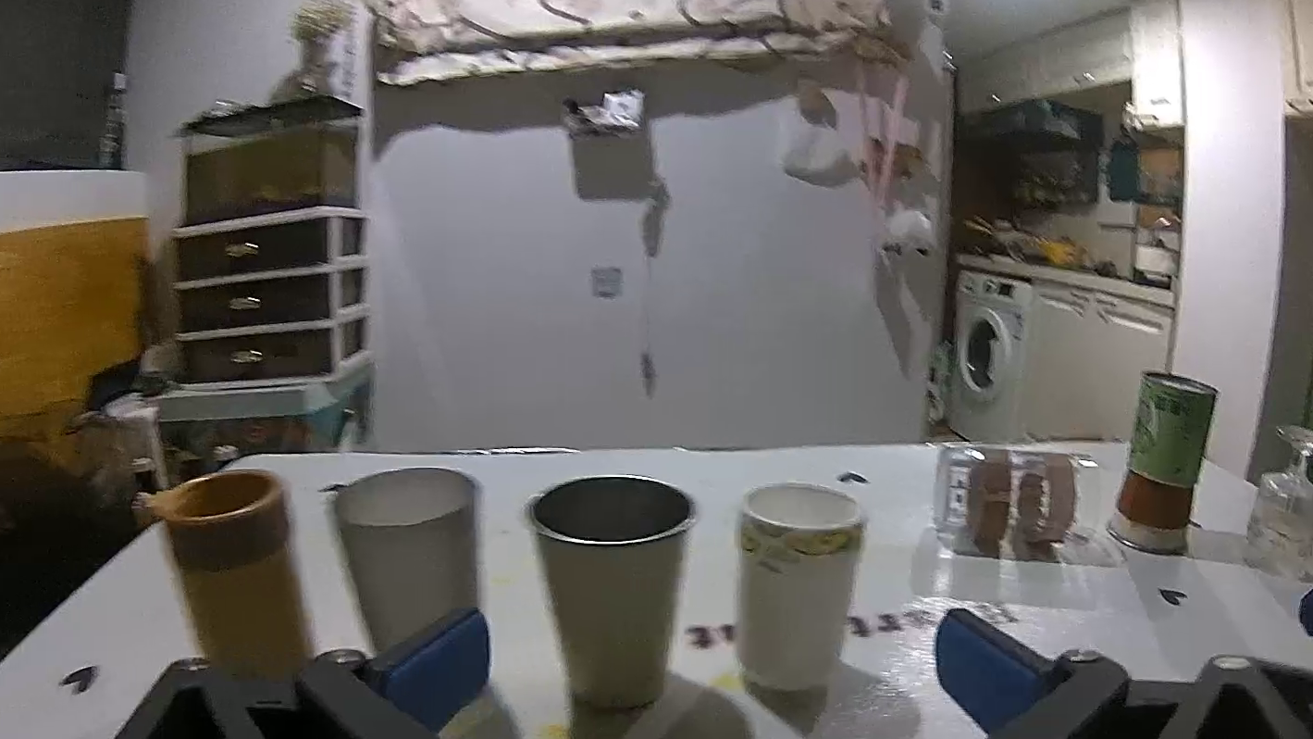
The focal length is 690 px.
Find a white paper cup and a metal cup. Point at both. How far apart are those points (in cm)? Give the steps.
White paper cup: pixel (798, 532), depth ~ 31.6 cm
Metal cup: pixel (602, 624), depth ~ 31.6 cm
Difference across the image ~ 10.1 cm
Depth difference = 31.6 - 31.6 = 0.0 cm
Total distance = sqrt(difference across the image**2 + depth difference**2) = sqrt(10.1**2 + 0.0**2) = 10.1 cm
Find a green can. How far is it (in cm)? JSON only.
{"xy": [1173, 415], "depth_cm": 47.5}
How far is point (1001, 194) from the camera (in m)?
3.333
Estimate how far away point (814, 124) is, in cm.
119.5
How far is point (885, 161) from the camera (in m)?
1.216
